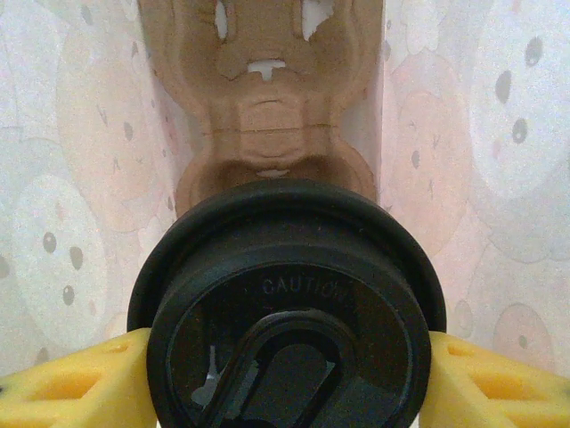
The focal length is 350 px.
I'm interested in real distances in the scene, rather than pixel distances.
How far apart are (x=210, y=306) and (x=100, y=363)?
0.083 ft

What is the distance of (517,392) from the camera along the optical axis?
0.070 meters

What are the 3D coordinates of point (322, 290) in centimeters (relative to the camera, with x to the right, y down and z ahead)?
(0.8, 1.6, 7.7)

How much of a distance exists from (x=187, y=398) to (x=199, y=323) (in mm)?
19

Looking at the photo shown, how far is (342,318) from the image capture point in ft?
0.258

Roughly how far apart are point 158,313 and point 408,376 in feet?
0.195

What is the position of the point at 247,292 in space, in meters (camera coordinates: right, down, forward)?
(-0.008, 0.017, 0.077)

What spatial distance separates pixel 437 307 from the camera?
94 mm

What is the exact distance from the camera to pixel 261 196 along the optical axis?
0.084 meters

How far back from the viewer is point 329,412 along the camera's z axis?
0.275ft

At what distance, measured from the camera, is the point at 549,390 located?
0.064 metres

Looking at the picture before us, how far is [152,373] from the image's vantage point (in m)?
0.080

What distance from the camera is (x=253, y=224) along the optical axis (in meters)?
0.083

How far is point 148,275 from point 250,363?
0.035 metres
